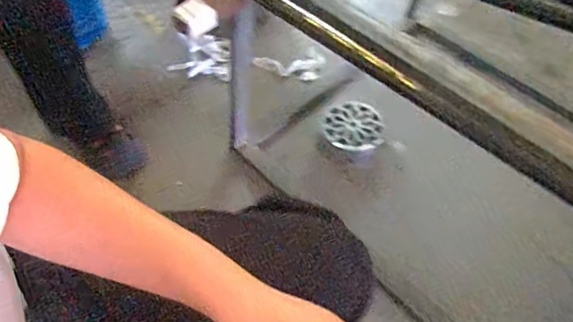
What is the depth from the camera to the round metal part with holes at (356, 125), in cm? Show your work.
Edges: (320, 127), (384, 127)
True span parallel to the image plane ≈ 14.1 cm
Span in the image = 384 - 320 = 64 px
Focal length ≈ 470 px
Distance = focal length * true span / span in the image = 470 * 14.1 / 64 = 103.5 cm
